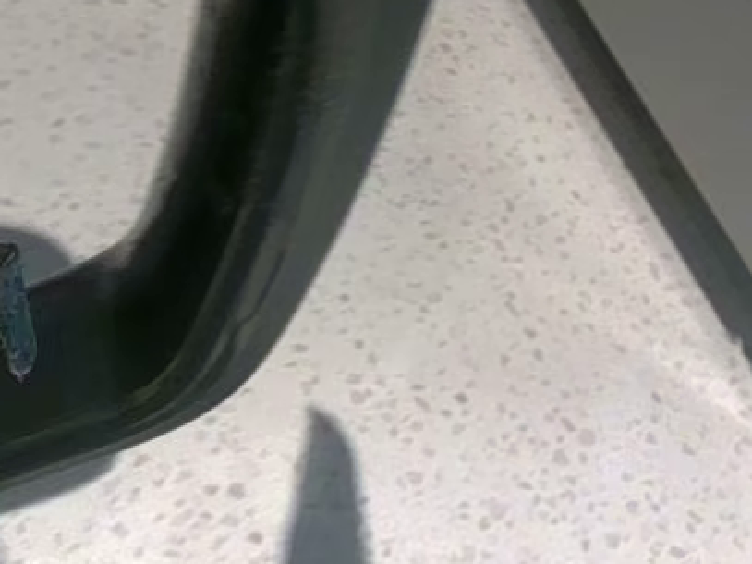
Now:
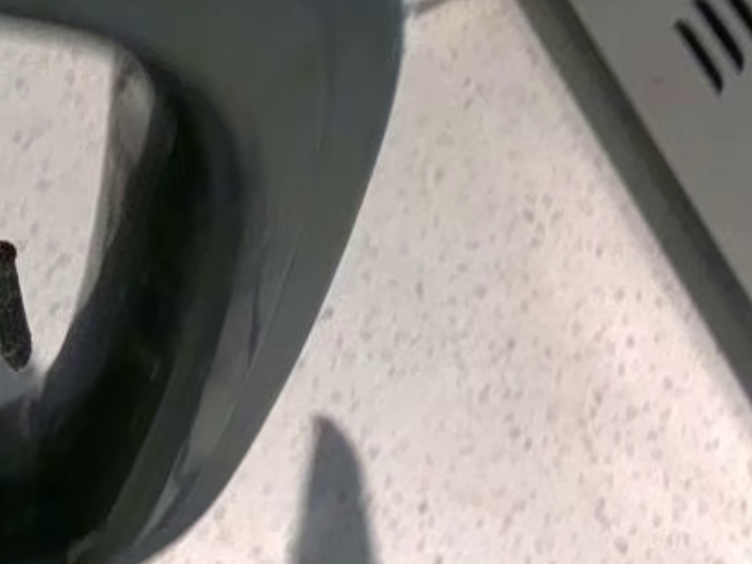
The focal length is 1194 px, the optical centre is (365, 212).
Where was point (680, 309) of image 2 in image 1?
[589, 131]
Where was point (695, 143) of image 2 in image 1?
out of view
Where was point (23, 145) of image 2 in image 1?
out of view
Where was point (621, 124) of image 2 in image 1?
out of view
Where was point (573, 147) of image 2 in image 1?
out of view
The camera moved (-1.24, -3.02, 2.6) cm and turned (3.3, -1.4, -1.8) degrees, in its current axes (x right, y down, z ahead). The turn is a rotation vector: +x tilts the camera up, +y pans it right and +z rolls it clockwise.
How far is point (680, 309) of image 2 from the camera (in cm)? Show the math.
Same point in image 1: (589, 131)
Lens distortion: small
With the camera's turn undone = (589, 131) rotated by (-3.3, 1.4, 1.8) degrees = (620, 207)
Parallax in y = 207 − 309 = -102 px
Pixels from centre = 207 − 212 = -5 px
Depth = (focal length × move down − pixels from centre × move ahead) / parallax = (1194 × (-3.02) − (-5) × 2.6) / (-102) = (-3605.88 − (-13)) / (-102) = -3592.88 / (-102) = 35.2 cm
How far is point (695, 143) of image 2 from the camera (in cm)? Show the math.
Same point in image 1: out of view, so can't triangulate
Depth by eye ≈ 33.6 cm
